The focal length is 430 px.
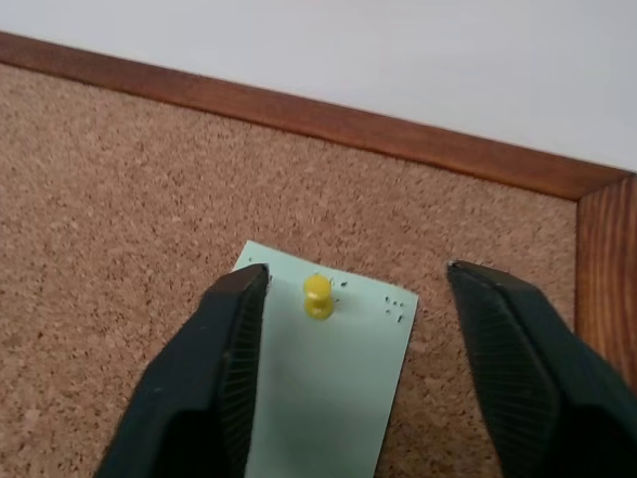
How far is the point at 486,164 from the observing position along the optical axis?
13.6 centimetres

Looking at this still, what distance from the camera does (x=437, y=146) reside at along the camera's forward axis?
140 millimetres

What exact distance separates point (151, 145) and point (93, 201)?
0.027 m

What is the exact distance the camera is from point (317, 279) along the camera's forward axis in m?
0.107

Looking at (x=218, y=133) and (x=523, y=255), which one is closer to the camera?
(x=523, y=255)

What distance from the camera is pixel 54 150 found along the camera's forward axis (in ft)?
0.466

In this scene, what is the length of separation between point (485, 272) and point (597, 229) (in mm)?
48

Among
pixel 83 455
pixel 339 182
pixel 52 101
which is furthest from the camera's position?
pixel 52 101

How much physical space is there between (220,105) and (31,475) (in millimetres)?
120

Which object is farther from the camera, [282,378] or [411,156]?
[411,156]

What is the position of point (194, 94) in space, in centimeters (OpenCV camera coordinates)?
(-4.6, -5.3, 15.7)

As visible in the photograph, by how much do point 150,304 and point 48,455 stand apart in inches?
1.50

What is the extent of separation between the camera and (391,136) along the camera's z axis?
0.143m

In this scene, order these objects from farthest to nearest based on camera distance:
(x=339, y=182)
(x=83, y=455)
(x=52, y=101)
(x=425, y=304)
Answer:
(x=52, y=101) > (x=339, y=182) > (x=425, y=304) > (x=83, y=455)

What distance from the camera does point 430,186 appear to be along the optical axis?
5.22 inches

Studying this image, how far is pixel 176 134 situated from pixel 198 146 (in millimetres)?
11

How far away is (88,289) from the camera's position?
11.2 centimetres

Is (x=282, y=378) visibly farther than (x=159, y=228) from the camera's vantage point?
No

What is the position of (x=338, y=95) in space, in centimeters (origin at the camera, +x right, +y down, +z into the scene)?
(0.8, -5.8, 17.4)

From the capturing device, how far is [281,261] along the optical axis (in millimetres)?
116

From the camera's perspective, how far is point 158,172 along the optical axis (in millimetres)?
136

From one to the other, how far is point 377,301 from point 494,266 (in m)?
0.035

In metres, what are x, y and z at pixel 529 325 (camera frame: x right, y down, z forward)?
(0.036, 0.015, 0.072)
